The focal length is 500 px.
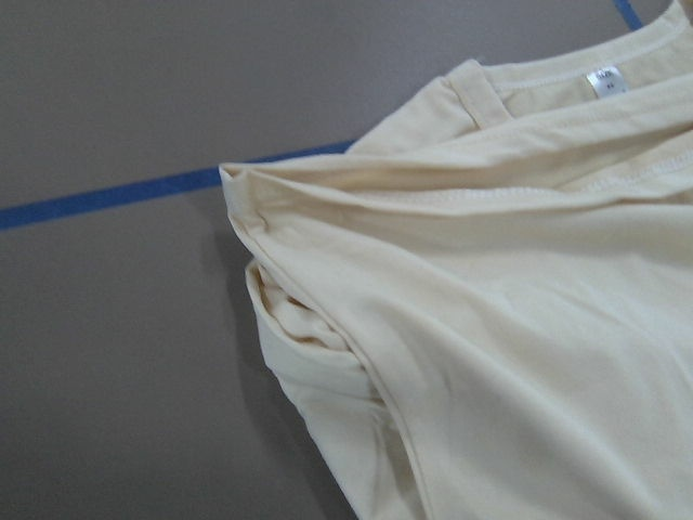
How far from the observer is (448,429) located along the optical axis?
0.194 m

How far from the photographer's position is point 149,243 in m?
0.218

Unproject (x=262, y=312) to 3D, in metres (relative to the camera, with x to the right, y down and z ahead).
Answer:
(-0.033, 0.020, 0.199)

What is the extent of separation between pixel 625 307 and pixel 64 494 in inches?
9.47

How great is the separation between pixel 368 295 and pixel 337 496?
0.078 meters

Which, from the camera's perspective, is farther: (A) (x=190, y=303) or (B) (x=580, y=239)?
(B) (x=580, y=239)

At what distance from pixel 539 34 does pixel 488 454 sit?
0.228m

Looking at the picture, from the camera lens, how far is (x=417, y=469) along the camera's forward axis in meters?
0.189

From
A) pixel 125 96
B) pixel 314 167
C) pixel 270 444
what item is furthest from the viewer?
pixel 125 96

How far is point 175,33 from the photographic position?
25.7cm

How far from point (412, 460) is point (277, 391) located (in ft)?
0.193

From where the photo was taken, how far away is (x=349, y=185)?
0.226 metres

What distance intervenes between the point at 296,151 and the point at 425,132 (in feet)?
0.207

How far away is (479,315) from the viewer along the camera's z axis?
210 mm

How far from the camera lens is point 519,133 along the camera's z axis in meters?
0.246

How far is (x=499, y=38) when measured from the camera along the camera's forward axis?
0.917 ft

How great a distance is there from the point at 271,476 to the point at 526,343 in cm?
11.5

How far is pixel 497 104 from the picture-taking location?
0.254 m

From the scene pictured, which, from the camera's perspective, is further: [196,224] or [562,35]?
[562,35]

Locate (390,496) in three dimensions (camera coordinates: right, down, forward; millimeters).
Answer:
(16, 88, 189)

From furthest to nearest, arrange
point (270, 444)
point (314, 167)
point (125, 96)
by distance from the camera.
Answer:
point (125, 96) > point (314, 167) > point (270, 444)

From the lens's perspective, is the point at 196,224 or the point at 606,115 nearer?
the point at 196,224

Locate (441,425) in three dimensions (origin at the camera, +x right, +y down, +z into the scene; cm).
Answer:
(3.6, 6.2, 19.4)
